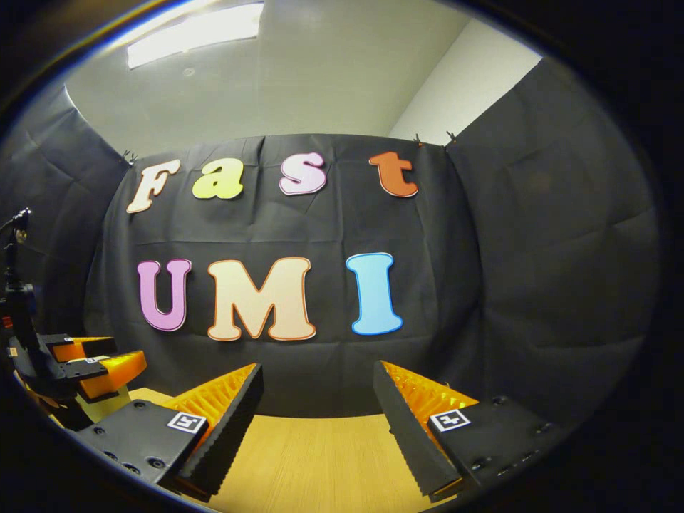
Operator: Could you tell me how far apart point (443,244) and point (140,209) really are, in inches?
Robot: 49.5in.
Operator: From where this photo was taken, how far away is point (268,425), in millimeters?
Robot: 518mm.
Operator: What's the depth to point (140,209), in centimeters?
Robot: 74.7cm.
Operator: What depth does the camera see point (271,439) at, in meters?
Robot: 0.428m.
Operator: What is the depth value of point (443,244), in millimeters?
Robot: 760mm.
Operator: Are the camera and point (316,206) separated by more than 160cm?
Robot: No.
